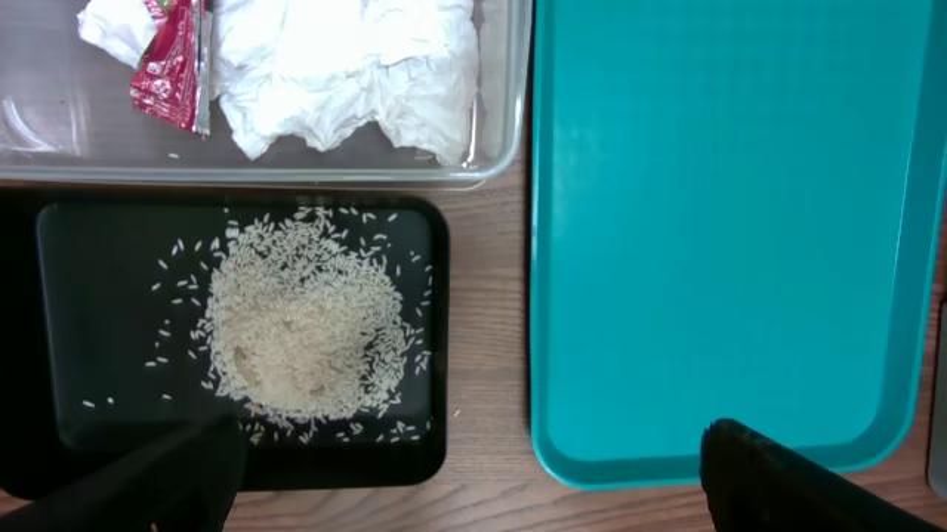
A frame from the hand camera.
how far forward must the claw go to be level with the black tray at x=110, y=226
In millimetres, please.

213 mm

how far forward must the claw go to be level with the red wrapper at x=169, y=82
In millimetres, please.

198 mm

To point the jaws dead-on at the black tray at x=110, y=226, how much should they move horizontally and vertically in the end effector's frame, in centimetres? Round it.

left 23 cm, down 4 cm

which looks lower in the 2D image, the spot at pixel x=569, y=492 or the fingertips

the spot at pixel x=569, y=492

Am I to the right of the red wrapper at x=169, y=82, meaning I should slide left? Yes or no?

yes

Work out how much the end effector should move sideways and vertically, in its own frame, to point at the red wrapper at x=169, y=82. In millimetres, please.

left 161 mm, up 50 mm

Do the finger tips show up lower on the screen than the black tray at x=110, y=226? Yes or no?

yes

